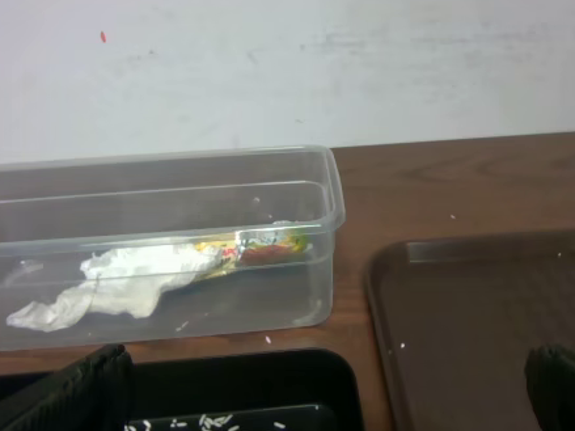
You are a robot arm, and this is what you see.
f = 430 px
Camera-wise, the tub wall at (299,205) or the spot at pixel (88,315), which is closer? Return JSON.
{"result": "spot at pixel (88,315)"}
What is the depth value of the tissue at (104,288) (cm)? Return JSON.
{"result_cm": 29.3}
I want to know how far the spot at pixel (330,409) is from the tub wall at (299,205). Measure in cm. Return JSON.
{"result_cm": 18.8}
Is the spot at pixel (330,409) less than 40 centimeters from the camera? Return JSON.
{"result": true}
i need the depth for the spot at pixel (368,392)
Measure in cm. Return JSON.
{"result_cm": 27.1}
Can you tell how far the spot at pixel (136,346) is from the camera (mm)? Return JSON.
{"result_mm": 327}
